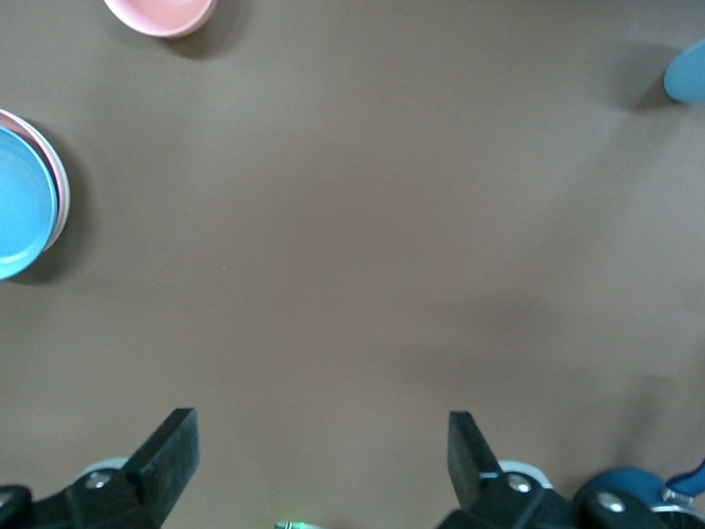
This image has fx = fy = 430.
Question: farther from camera: the spot at x=170, y=433 than the spot at x=128, y=176? (yes/no)
Answer: no

Question: What's the distance from my viewpoint to the spot at x=193, y=337 in mm?
Answer: 601 mm

Question: How far into the scene is the spot at x=320, y=317, counting from the camera in mm?
Answer: 590 mm

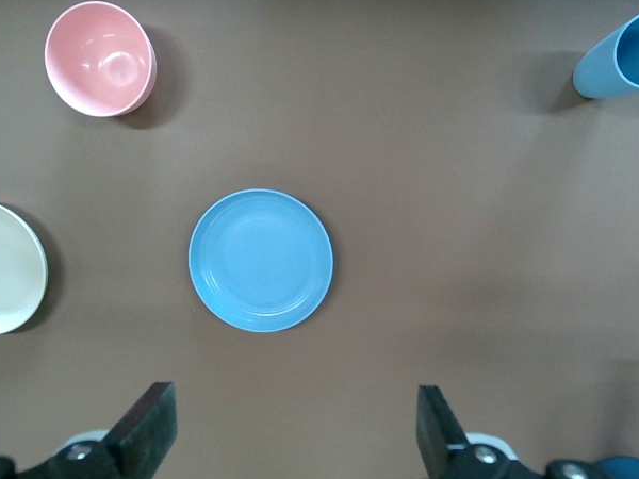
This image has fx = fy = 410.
Question: farther from camera: the spot at x=544, y=60 than the spot at x=617, y=79? (yes/no)
Answer: yes

Question: What's the distance from my viewpoint to the spot at x=524, y=262 in mm?
Answer: 563 mm

Question: How far into the scene is the spot at x=231, y=465, counting from the camera in mm?
Answer: 628 mm

